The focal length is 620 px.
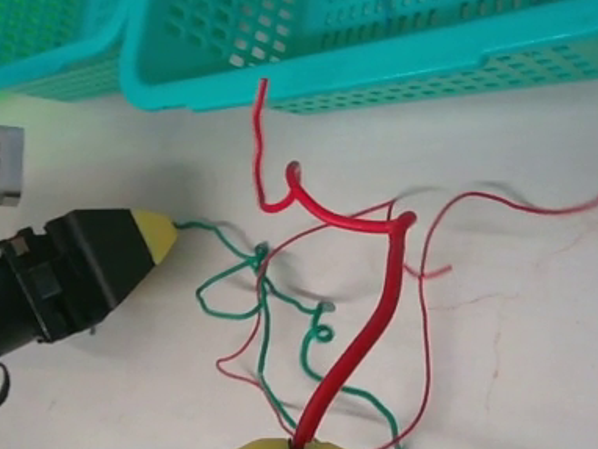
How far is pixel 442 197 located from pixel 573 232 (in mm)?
65

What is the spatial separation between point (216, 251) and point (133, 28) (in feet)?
0.469

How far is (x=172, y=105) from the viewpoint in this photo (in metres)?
0.287

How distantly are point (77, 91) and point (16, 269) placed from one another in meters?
0.211

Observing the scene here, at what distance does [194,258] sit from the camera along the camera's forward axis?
40.6cm

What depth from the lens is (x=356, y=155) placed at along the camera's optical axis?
1.132ft

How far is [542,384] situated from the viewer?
0.255 metres

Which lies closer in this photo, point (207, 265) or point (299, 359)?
point (299, 359)

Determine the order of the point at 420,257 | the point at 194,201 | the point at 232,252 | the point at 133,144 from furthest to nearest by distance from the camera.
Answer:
the point at 133,144, the point at 194,201, the point at 232,252, the point at 420,257

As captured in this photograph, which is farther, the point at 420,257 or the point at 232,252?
the point at 232,252

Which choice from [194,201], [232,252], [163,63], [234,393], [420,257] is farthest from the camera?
[194,201]

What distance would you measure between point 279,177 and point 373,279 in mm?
96

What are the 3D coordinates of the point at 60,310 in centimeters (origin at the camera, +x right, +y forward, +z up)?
(-13.2, 33.7, -4.8)

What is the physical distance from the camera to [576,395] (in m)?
0.245

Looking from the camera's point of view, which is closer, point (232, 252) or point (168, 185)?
point (232, 252)

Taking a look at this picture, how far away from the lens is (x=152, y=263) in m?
0.358

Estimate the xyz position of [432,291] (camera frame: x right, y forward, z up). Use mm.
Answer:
(64, 296, -33)

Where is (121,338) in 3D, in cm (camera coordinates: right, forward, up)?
(-12.7, 43.3, -8.2)

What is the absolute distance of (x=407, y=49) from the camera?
0.696 ft

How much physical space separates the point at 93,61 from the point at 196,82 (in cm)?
12.3

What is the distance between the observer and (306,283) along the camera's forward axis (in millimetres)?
344

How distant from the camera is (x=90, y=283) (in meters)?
0.340

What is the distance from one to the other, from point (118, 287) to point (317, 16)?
201 millimetres
